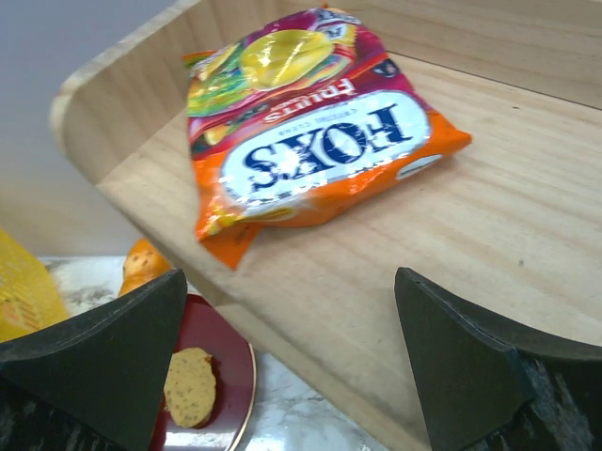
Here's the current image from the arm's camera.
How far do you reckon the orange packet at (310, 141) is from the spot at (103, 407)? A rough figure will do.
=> 12 centimeters.
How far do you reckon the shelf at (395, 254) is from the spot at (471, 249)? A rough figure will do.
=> 3 centimeters.
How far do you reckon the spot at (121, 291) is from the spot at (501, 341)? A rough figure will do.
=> 63 centimeters.
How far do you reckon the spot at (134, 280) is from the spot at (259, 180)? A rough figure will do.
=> 52 centimeters.
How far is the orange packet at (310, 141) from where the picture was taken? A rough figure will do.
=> 16 centimeters.
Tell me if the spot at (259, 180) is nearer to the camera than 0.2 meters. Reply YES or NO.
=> YES.
